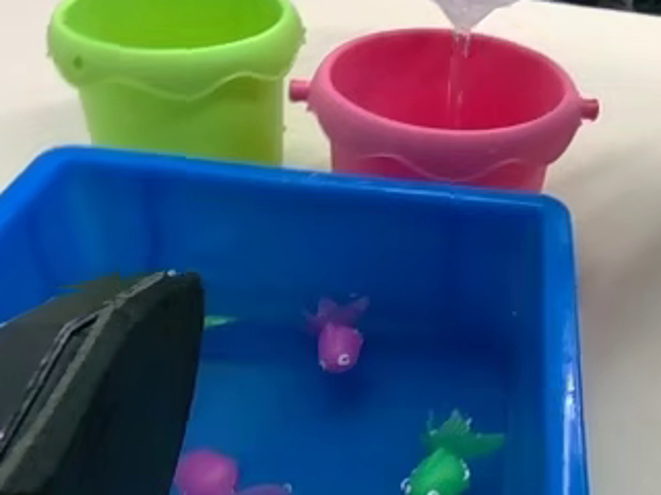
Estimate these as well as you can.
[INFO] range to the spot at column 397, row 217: 28 cm
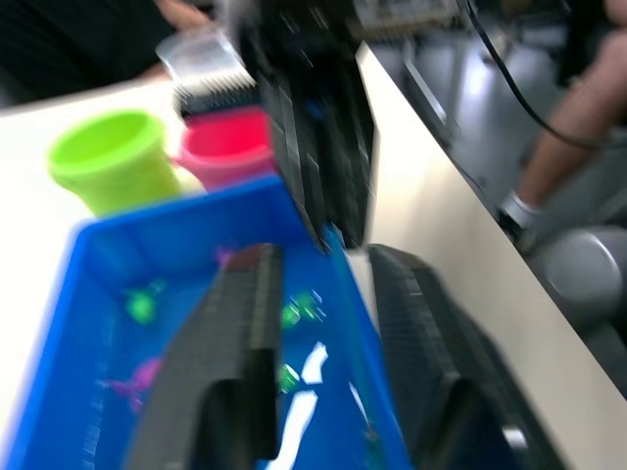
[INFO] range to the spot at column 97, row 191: 32 cm
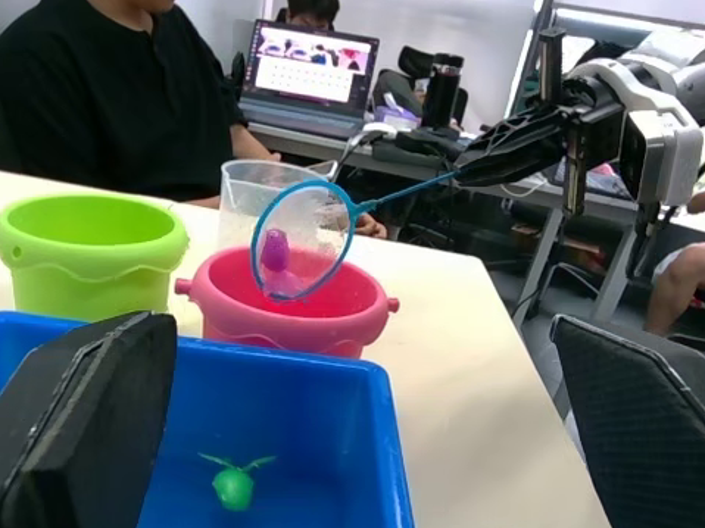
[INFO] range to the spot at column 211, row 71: 104 cm
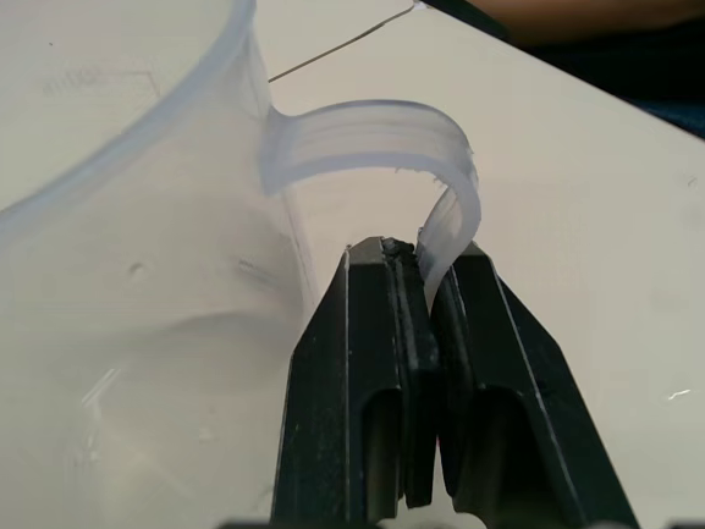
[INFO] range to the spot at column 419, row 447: 6 cm
